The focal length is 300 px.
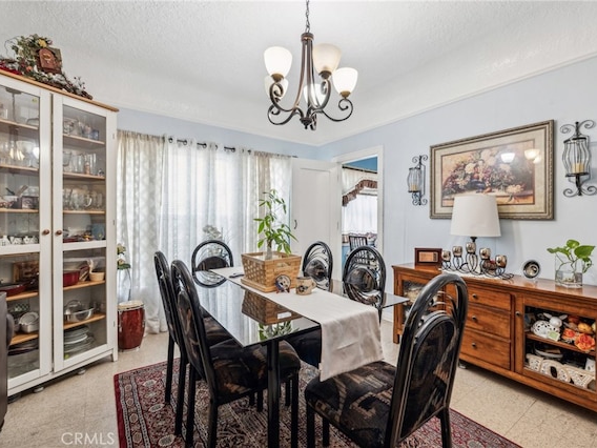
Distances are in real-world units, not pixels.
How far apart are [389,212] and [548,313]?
5.98 ft

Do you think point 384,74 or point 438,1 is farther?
point 384,74

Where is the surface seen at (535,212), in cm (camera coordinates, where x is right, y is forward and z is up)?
(187, 233, 9)

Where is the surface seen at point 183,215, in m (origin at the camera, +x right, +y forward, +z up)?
(-1.30, 3.46, 0.10)

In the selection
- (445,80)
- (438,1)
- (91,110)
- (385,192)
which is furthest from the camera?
(385,192)

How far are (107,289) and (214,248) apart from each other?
3.47ft

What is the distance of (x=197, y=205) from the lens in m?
3.54

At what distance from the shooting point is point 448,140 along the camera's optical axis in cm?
295

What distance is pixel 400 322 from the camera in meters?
2.83

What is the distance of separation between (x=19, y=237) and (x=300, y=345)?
2.08m

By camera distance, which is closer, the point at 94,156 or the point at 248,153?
the point at 94,156

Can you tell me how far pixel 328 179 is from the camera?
4.34 metres

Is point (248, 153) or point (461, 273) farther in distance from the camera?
point (248, 153)

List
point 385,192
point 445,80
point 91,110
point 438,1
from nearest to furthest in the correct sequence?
point 438,1 < point 91,110 < point 445,80 < point 385,192

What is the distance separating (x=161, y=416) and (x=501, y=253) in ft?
9.22

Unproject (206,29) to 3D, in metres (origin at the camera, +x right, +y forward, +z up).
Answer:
(-0.74, 2.46, 1.56)

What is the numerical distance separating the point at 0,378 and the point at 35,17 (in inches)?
98.1

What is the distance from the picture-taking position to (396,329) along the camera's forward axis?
2867 millimetres

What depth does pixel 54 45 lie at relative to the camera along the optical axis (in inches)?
105

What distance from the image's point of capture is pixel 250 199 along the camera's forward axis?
389 cm

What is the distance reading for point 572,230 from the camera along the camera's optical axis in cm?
215

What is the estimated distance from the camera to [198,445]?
5.33ft

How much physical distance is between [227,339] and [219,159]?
2.48 m
